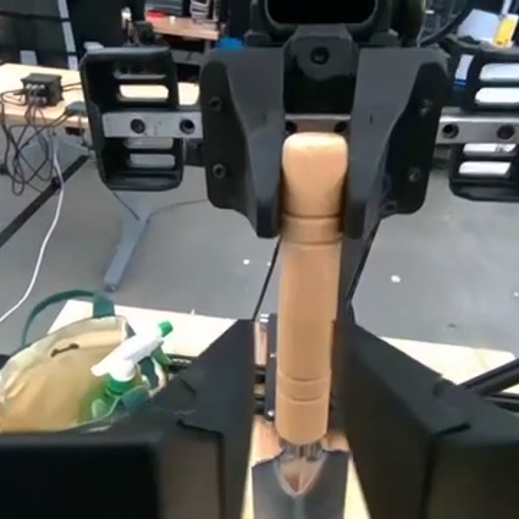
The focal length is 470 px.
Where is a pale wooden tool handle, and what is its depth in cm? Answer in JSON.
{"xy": [315, 152], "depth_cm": 11.8}
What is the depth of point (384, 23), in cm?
18.7
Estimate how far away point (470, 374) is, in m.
0.738
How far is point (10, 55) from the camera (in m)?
2.758
